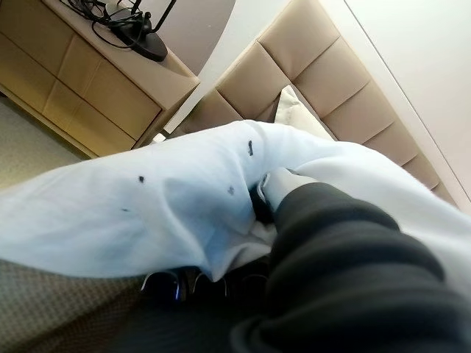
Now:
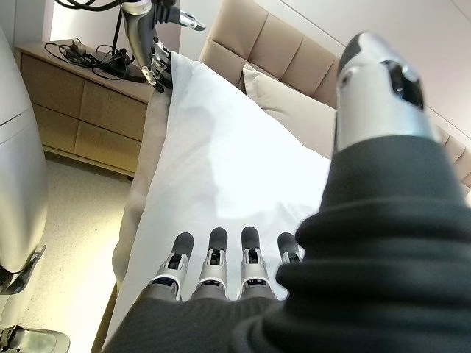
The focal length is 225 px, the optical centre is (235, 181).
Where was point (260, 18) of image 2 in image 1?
[327, 37]
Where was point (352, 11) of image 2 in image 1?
[442, 72]
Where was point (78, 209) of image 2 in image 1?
[4, 187]
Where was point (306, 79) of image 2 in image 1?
[352, 129]
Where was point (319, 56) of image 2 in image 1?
[379, 109]
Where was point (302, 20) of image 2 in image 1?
[377, 59]
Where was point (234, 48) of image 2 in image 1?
[282, 61]
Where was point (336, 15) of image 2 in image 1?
[421, 69]
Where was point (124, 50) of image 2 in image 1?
[148, 14]
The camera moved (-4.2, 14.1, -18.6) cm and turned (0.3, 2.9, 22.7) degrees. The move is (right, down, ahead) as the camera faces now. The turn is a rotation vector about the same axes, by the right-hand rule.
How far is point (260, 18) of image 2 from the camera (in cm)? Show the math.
In image 1: (327, 37)
Lens distortion: small
Corrected for the turn = (327, 37) rotated by (-0.3, -2.9, -22.7) degrees = (253, 19)
Disparity in x = 253 - 260 = -7 px, too small to triangulate
Depth ≈ 91.3 cm
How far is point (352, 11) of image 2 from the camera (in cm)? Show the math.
In image 1: (442, 72)
Lens distortion: small
Corrected for the turn = (442, 72) rotated by (-0.3, -2.9, -22.7) degrees = (367, 11)
Disparity in x = 367 - 352 = 15 px
Pixels from centre = 367 - 235 = 132 px
Depth = (focal length · move right - pixels from centre · move ahead) / disparity = (225 · (-4.2) - 132 · (-18.6)) / 15 = (-945 - (-2455.2)) / 15 = 1510.2 / 15 = 100.7 cm
